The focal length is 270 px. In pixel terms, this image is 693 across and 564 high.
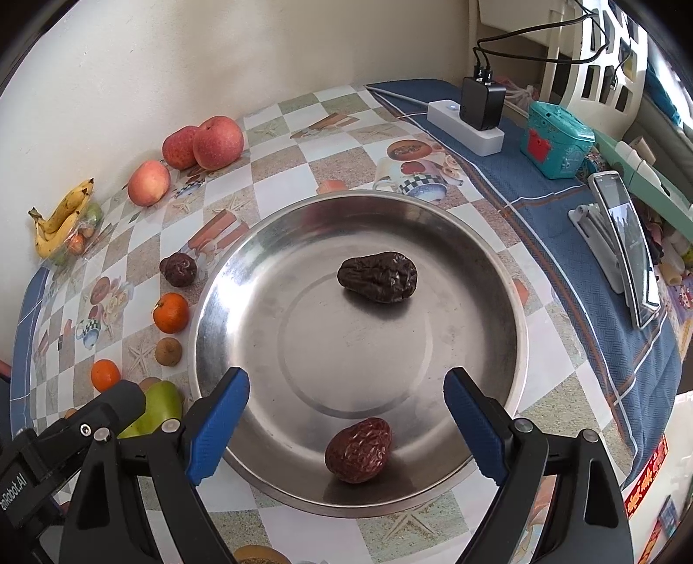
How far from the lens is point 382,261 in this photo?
0.183 m

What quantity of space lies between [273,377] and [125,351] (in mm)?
182

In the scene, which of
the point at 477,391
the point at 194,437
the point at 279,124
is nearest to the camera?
the point at 194,437

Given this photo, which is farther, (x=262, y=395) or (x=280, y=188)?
(x=280, y=188)

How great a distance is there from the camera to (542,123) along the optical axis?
8.46 inches

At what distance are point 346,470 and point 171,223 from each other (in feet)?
1.043

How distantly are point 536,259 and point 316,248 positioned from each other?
0.643 ft

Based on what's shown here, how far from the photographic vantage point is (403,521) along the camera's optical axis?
11.7 centimetres

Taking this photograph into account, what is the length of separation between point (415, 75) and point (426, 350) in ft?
1.793

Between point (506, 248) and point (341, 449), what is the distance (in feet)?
0.670

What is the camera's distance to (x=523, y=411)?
0.142 meters

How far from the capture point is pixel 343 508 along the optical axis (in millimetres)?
106

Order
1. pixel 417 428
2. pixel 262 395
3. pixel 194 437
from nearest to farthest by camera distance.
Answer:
pixel 194 437 < pixel 417 428 < pixel 262 395

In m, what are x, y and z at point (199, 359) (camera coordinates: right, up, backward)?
(-0.103, -0.053, -0.162)

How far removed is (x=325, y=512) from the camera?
0.345 ft

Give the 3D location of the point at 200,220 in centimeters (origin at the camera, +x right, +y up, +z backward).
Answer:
(-16.4, 7.2, -26.5)

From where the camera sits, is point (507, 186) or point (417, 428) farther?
point (507, 186)

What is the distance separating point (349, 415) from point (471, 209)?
20.9 centimetres

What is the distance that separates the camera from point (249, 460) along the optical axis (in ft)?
0.422

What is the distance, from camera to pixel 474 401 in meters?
0.081

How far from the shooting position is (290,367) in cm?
18.3

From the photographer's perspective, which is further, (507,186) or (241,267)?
(507,186)

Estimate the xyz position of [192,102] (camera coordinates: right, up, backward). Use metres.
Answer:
(-0.273, 0.326, -0.342)
